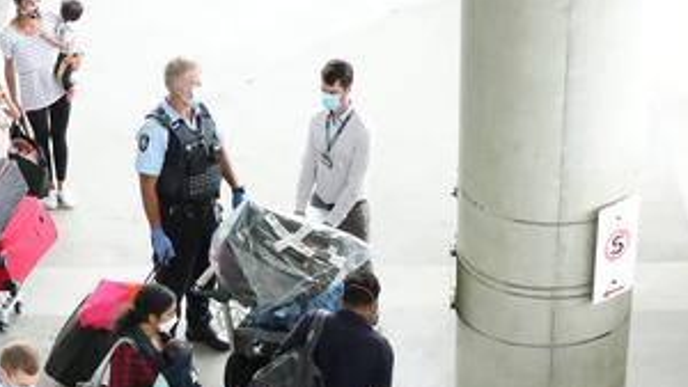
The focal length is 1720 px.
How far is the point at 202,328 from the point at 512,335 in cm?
347

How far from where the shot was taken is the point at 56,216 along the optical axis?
1116 cm

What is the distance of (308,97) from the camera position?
40.9 feet

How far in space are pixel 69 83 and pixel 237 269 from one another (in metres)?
2.46

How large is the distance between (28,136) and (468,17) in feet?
16.7

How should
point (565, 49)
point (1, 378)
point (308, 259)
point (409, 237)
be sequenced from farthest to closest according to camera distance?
point (409, 237)
point (308, 259)
point (1, 378)
point (565, 49)

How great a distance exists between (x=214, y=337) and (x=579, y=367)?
3.49 meters

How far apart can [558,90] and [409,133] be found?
5924 mm

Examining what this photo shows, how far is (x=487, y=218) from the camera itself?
6.53 metres

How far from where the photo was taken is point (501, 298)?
6656mm

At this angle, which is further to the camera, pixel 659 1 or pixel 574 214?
pixel 659 1

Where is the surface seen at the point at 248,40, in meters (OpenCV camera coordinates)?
(-0.73, -1.18, 13.31)

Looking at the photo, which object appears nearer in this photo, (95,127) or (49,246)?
(49,246)

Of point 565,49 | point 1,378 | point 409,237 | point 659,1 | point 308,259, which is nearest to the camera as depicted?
point 565,49

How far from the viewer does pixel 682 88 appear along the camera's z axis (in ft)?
41.2

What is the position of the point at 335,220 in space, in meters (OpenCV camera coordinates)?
(-0.04, 0.15, 9.42)

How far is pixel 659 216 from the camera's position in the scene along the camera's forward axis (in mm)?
11103

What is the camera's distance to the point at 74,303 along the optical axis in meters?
10.3

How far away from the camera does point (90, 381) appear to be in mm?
9241

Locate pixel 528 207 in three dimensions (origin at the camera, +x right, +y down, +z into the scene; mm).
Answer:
(685, 51, 6367)

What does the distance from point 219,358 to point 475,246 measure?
137 inches

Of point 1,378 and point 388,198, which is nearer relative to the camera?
point 1,378

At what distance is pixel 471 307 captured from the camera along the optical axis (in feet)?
22.4
